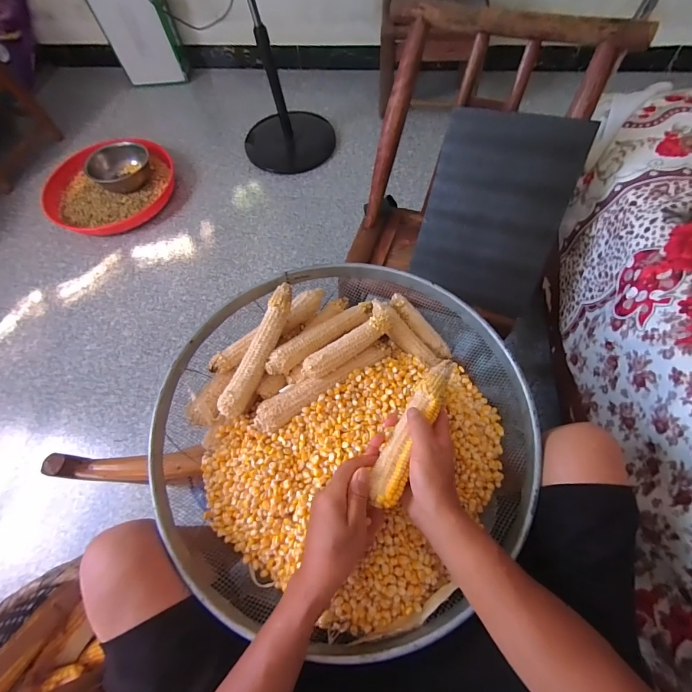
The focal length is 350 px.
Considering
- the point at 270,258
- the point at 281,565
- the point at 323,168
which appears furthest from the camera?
the point at 323,168

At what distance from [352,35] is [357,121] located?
0.361 metres

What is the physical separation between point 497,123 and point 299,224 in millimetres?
760

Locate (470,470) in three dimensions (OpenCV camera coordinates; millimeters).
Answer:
(163, 164, 462)

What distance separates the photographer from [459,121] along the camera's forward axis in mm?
648

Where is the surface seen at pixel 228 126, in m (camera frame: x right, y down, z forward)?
(-0.506, -0.949, 1.515)

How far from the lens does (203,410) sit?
471mm

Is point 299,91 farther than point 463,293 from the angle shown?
Yes

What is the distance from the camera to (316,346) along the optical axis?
0.533 metres

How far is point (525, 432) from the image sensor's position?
471 millimetres

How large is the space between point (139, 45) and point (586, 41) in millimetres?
1779

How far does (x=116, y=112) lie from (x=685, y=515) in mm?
2237

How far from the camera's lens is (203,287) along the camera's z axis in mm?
1146

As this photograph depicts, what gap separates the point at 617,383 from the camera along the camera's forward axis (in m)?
0.597

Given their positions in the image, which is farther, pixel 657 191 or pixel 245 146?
pixel 245 146

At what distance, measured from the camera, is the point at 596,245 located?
0.663m

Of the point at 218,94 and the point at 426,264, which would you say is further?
the point at 218,94

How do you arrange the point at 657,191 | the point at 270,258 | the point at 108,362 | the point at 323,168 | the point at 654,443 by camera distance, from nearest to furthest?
the point at 654,443 → the point at 657,191 → the point at 108,362 → the point at 270,258 → the point at 323,168

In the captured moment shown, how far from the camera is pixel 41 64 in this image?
170.0 centimetres

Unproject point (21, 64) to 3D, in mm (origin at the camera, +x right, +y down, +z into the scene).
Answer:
(-1503, -1306, 1627)

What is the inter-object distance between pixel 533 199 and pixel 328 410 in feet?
1.731

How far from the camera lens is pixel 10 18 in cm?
150.7

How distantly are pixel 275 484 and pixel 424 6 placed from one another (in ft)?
2.551
